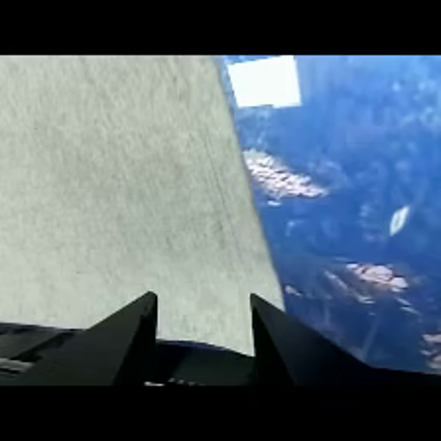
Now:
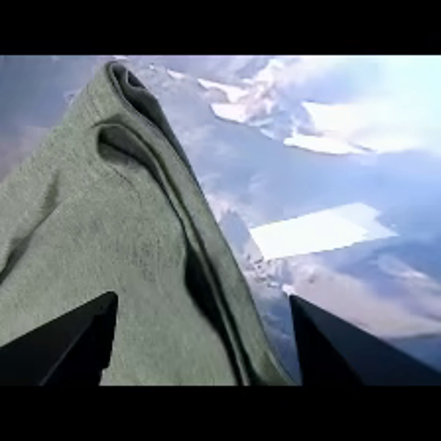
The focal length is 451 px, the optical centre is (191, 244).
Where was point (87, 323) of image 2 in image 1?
on the gripper
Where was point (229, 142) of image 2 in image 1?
out of view
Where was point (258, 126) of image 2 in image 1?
out of view
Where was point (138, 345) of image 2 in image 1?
out of view
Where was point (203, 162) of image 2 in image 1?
out of view
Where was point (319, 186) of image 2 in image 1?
out of view
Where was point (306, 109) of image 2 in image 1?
out of view
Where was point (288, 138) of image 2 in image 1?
out of view
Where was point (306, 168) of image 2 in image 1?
out of view
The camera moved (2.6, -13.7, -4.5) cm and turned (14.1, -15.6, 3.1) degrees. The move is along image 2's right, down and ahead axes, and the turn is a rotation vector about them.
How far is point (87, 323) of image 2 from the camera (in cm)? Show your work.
Match in image 1: it moves with the camera, so can't triangulate
Estimated depth ≈ 16.1 cm
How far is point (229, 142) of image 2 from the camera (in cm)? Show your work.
Match in image 1: out of view, so can't triangulate
Estimated depth ≈ 22.8 cm
